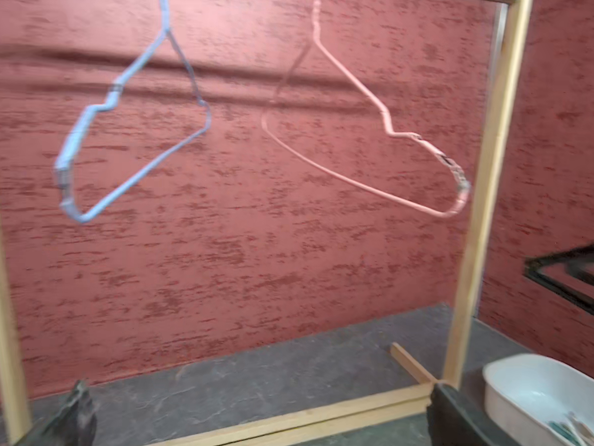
Give me the depth of point <571, 378>. (in cm) No need to be exact. Answer: It's 60 cm away.
Of point <26, 330> and point <368, 59>, which is a longer way from the camera? Answer: I think point <368, 59>.
What's the distance from my viewpoint to point <47, 275>, in cm? No need to be exact. Answer: It's about 51 cm away.
Distance of point <295, 15> from the lens, in cm? No need to be exact. Answer: 58 cm or so.
Quick one: depth of point <310, 335>, in cm? No need to be exact. Answer: Maybe 75 cm.
